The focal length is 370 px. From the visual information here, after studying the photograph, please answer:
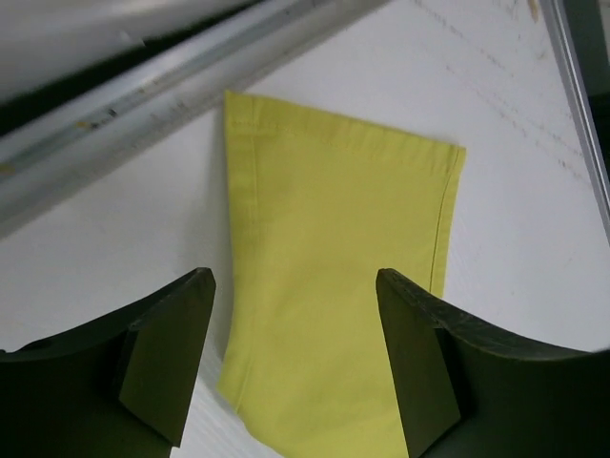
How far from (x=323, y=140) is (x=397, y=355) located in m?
0.150

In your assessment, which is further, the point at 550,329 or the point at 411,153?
the point at 550,329

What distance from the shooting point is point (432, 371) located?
0.088m

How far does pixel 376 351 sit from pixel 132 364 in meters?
0.214

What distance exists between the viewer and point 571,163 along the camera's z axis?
0.356 m

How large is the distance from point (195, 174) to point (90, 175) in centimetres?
5.2

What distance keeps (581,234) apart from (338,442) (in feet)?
1.041

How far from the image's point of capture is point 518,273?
1.111ft

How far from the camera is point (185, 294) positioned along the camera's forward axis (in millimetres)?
120

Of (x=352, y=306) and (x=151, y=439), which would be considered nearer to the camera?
(x=151, y=439)

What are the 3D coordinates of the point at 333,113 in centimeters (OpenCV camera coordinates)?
(1.6, -7.7, 23.8)

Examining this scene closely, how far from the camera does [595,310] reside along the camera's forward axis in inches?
15.89

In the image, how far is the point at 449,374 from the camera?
0.078m

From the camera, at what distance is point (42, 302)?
0.181 m

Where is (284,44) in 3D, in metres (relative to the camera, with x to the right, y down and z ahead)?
(-0.015, -0.124, 0.241)

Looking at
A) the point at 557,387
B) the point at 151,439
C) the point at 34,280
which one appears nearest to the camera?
the point at 557,387

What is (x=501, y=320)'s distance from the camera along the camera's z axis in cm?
33.5

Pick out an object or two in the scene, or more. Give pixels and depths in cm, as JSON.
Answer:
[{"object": "cuff", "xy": [334, 239], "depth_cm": 24.4}, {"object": "metal edge strip", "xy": [191, 76], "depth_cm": 23.5}]
